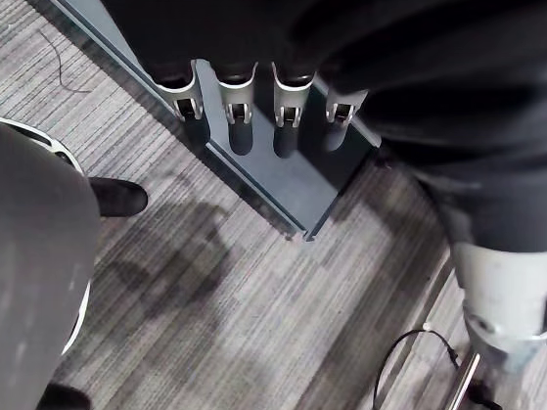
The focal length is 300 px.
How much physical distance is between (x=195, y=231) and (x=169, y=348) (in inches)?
9.17

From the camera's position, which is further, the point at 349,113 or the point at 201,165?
the point at 201,165

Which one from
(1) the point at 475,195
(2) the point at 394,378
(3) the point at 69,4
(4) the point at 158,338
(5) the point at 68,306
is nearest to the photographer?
(1) the point at 475,195

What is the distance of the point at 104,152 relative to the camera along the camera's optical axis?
0.547 meters

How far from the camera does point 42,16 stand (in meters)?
0.534

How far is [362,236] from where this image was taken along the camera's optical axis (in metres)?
0.763

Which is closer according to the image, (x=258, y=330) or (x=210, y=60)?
(x=210, y=60)

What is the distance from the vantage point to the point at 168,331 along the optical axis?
57.3 centimetres

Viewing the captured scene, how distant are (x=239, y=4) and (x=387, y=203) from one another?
80.1cm

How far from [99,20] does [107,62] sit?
0.329 feet

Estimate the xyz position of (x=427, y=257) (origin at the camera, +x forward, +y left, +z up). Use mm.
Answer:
(839, -436, -150)

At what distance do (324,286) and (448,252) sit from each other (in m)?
0.426

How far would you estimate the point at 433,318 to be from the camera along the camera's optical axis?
0.821 meters

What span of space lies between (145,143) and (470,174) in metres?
0.598

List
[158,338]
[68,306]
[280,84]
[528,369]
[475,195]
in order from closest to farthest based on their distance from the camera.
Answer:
[475,195], [280,84], [68,306], [158,338], [528,369]

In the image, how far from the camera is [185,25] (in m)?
0.074

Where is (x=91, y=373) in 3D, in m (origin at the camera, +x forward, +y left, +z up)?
(0.519, 0.322, -0.299)

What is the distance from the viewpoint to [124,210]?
0.522m

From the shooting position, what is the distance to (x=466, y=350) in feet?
2.812

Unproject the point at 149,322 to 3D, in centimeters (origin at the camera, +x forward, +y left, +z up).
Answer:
(56.1, 23.6, -22.4)

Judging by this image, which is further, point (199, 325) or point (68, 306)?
point (199, 325)

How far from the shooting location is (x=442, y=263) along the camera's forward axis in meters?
0.860

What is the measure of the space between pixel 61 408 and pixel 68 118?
48.6 cm
